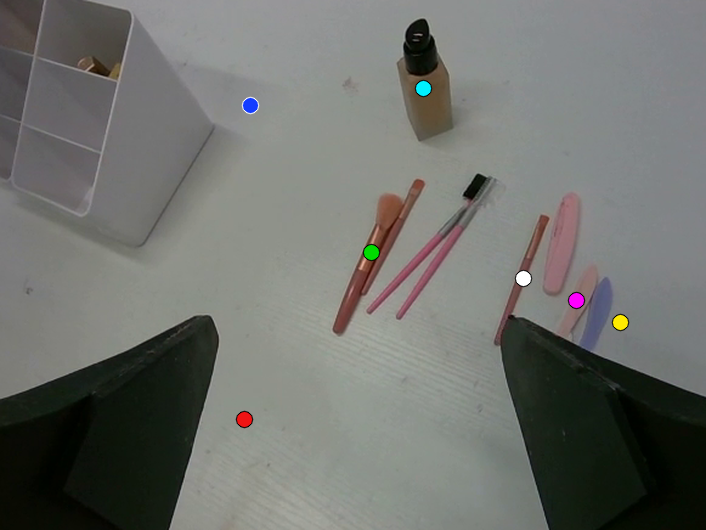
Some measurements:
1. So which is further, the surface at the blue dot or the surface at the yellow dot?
the surface at the blue dot
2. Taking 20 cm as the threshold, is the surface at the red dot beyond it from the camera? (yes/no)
yes
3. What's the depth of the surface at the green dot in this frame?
37 cm
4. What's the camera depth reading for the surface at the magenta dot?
33 cm
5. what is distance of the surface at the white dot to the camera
34 cm
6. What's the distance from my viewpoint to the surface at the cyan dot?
35 cm
